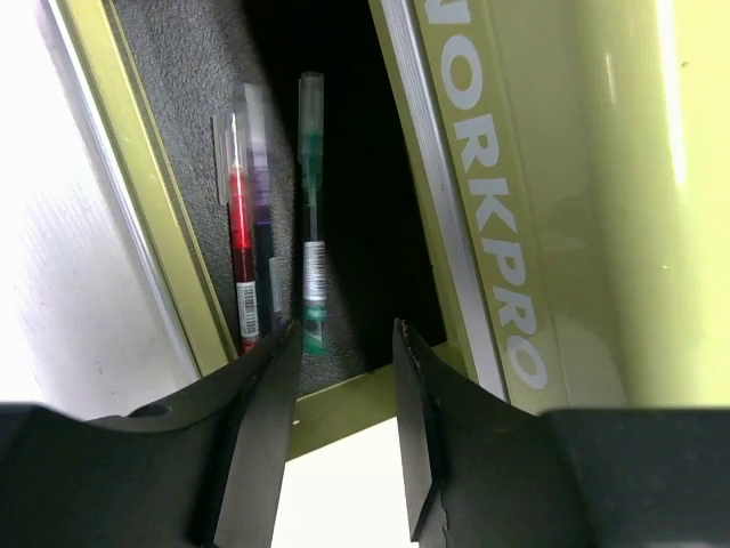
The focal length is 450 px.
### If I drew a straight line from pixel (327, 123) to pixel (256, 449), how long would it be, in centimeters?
19.4 centimeters or so.

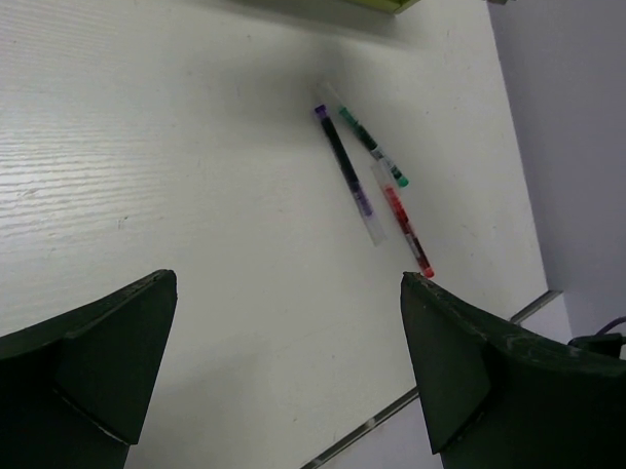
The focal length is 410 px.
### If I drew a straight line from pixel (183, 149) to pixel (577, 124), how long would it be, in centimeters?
65.0 centimeters or so.

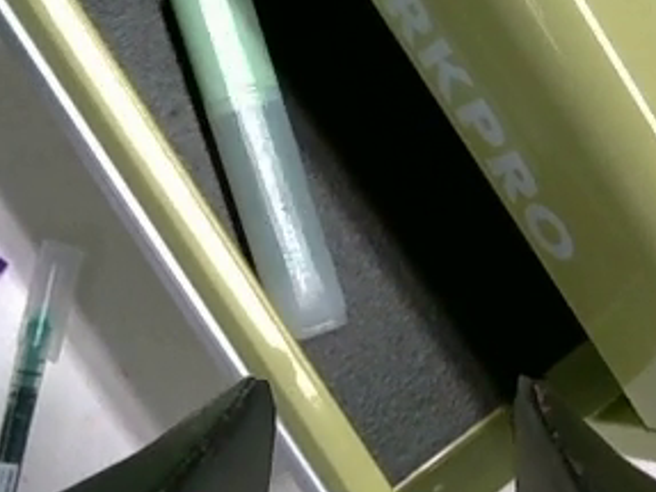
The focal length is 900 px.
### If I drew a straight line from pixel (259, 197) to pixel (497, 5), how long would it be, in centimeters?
10.5 centimeters or so.

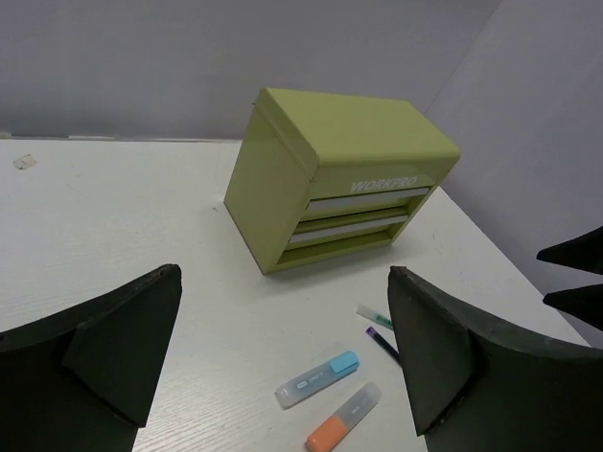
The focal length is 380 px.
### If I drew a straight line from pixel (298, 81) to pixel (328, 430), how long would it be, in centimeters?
60.1 centimeters or so.

